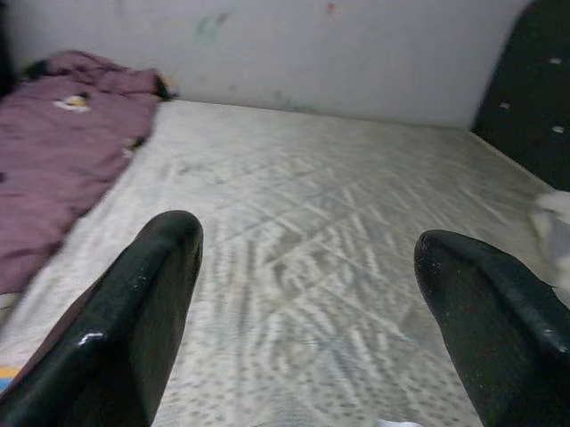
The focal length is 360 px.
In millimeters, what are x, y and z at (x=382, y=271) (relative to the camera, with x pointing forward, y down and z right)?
(674, 109, 176)

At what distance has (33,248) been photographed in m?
0.57

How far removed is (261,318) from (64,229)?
38.8cm

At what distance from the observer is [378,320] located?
22.46 inches

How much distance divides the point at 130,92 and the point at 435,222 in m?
1.03

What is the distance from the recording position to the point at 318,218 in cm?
79.7

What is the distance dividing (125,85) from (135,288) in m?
1.34

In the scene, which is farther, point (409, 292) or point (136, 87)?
point (136, 87)

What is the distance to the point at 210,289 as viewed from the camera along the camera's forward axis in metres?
0.58

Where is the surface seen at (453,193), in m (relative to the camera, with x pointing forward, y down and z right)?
(1.001, -0.056, 0.459)

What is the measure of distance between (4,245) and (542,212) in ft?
3.52

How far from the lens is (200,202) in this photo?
2.584ft

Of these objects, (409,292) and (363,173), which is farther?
(363,173)

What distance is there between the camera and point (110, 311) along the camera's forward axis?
60 millimetres

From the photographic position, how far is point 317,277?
638mm

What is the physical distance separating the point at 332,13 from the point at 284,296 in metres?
1.09

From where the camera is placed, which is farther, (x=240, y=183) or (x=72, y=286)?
(x=240, y=183)

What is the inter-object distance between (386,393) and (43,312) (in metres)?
0.48

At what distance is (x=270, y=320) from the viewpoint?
543 millimetres

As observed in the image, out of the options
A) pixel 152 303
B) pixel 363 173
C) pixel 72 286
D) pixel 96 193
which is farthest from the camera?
pixel 363 173

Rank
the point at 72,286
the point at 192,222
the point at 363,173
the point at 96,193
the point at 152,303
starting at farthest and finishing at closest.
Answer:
the point at 363,173 → the point at 96,193 → the point at 72,286 → the point at 192,222 → the point at 152,303

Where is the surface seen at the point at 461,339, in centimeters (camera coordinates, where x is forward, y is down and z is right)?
(8.1, 2.8, 3.9)

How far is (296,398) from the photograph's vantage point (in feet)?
1.47
